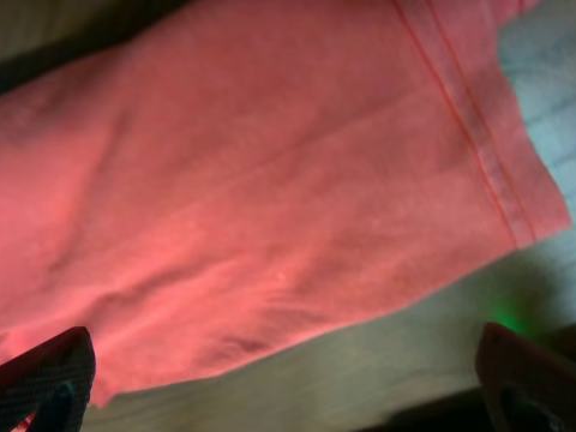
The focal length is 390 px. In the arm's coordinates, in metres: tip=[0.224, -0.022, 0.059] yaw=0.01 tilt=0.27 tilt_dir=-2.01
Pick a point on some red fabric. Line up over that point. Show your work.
Red fabric: at (233, 186)
Going straight down, the gripper lands at: (302, 206)
Offset right in the image ≈ -0.026 m
Offset up in the image ≈ 0.007 m
Image right, in the arm's axes = (cos(yaw), sin(yaw)) = (cos(0.01), sin(0.01)) = (1.000, 0.010)
Image up, in the arm's axes = (-sin(yaw), cos(yaw)) = (-0.010, 1.000)
Move = offset right * image right + offset up * image up = -0.026 * (1.000, 0.010) + 0.007 * (-0.010, 1.000) = (-0.026, 0.007) m
New position = tip + move = (0.224, -0.022) + (-0.026, 0.007) = (0.198, -0.015) m
Distance to move = sqrt((-0.026)^2 + 0.007^2) = 0.027 m
Lined up before moving (within 0.02 m)? 0.027 >= 0.02, so no
